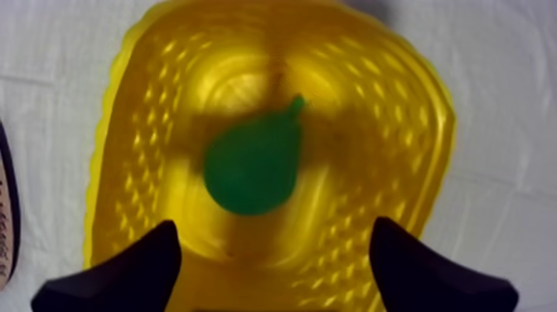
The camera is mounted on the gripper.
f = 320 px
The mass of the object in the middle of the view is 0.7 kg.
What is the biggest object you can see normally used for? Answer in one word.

Storage

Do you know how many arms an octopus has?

An octopus has eight arms.

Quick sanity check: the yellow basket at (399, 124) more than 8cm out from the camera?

Yes

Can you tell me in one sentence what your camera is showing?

A green, pear-shaped object lies in a yellow plastic basket on a whitish surface, with two dark gripper fingers at the bottom of the view.

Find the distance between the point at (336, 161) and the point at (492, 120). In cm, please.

16.8cm

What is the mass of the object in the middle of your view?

Its mass is 0.7 kg.

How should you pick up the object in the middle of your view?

Gently, by its rounded body

